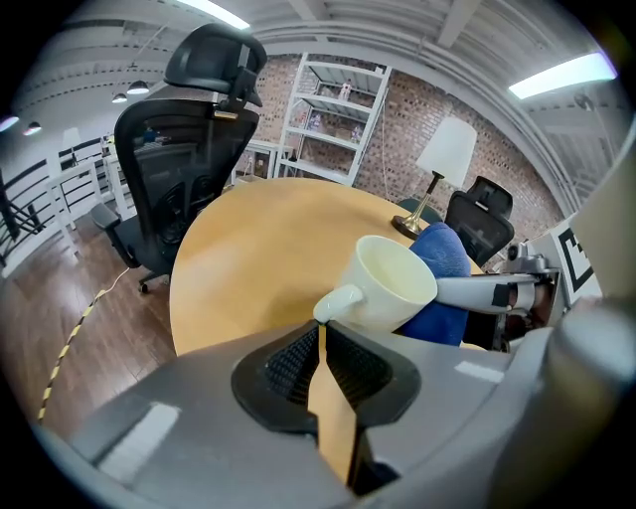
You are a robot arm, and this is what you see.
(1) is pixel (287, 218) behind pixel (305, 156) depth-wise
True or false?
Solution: False
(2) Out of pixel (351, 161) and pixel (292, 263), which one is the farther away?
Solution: Pixel (351, 161)
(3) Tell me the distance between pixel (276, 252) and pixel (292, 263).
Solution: ~3.4cm
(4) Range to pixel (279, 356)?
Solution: ~6.4cm
